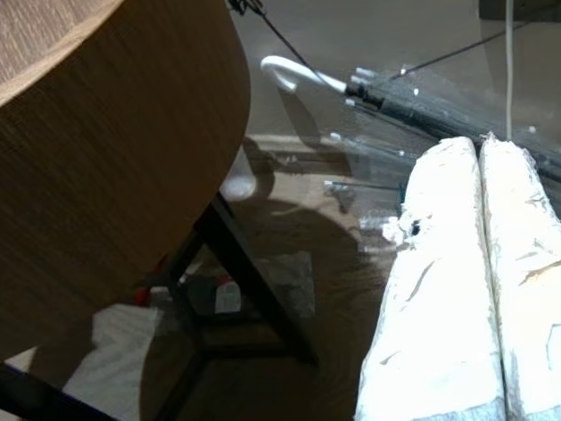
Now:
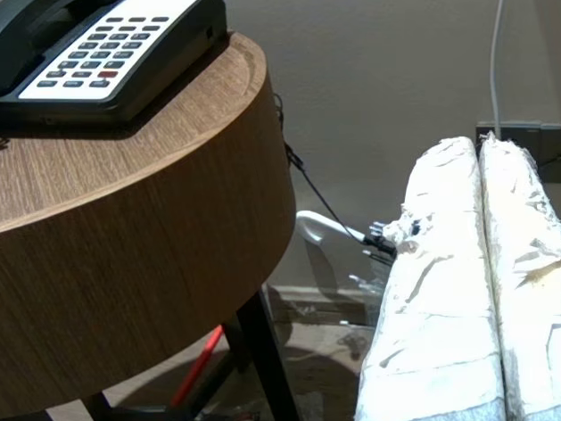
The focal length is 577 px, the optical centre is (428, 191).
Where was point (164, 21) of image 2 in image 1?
out of view
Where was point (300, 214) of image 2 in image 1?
[265, 63]
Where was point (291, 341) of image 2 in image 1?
[273, 193]
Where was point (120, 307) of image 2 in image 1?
[11, 273]
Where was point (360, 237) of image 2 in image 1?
[341, 88]
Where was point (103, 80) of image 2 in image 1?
out of view
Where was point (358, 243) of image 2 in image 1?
[339, 94]
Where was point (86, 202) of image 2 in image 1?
out of view
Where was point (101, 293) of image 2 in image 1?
out of view
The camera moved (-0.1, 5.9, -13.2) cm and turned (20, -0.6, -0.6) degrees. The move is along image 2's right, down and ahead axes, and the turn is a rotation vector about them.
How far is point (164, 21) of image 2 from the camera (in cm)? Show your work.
In image 1: out of view, so can't triangulate
Depth by eye ≈ 50.1 cm
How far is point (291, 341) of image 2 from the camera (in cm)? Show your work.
In image 1: (273, 193)
Lens distortion: small
With the camera's turn undone = (273, 193) rotated by (-20, 0.6, 0.6) degrees = (269, 401)
Disparity in y = 401 - 341 = 60 px
Pixels from centre = 401 - 191 = 210 px
Depth = (focal length × move down - pixels from centre × move ahead) / disparity = (577 × 5.9 - 210 × (-13.2)) / 60 = (3404.3 - (-2772)) / 60 = 6176.3 / 60 = 102.9 cm
